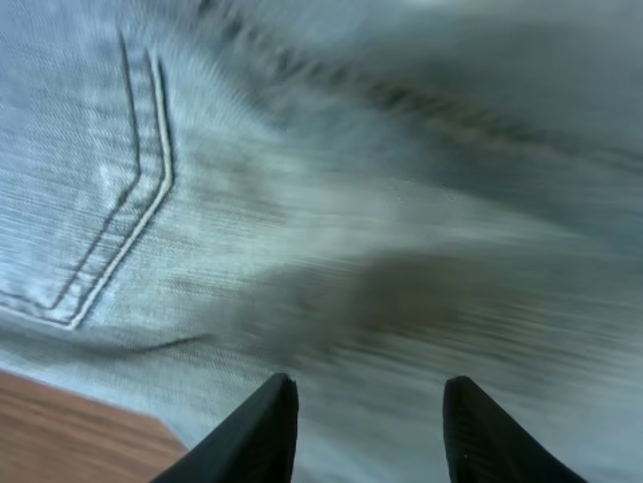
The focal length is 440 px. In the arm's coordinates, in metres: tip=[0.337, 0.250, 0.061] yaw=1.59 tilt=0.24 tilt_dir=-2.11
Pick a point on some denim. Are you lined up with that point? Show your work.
Denim: pixel (370, 196)
Where the gripper would land: (407, 280)
Error right in the image ≈ -0.014 m
Error up in the image ≈ 0.030 m
Image right, in the arm's axes = (cos(yaw), sin(yaw)) = (cos(1.59), sin(1.59)) = (-0.019, 1.000)
Image up, in the arm's axes = (-sin(yaw), cos(yaw)) = (-1.000, -0.019)
Move = error right · image right + error up · image up = -0.014 · (-0.019, 1.000) + 0.030 · (-1.000, -0.019) = (-0.030, -0.015) m
New position = tip + move = (0.337, 0.250) + (-0.030, -0.015) = (0.307, 0.235) m
Length of the move = √((-0.030)² + (-0.015)²) = 0.034 m
Lined up (within 0.02 m)? 0.034 ≥ 0.02, so no
